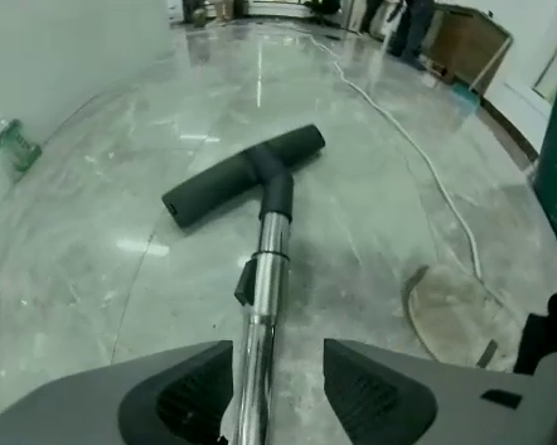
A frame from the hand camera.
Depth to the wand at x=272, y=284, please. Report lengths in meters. 0.162 m
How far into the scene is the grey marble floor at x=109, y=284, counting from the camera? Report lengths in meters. 0.186 m
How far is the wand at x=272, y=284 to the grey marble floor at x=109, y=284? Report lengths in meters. 0.212 m
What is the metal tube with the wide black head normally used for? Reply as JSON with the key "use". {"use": "vacuuming floors"}
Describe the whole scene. A shiny metal tube with a black T-shaped head is held over a glossy grey tiled floor. A pale cord runs across the floor on the right, and a green bottle is at the left edge. In the background, someone in dark trousers stands near a brown piece of furniture.
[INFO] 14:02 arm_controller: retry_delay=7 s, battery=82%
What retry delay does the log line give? 7 s
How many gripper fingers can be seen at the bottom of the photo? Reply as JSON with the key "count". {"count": 2}
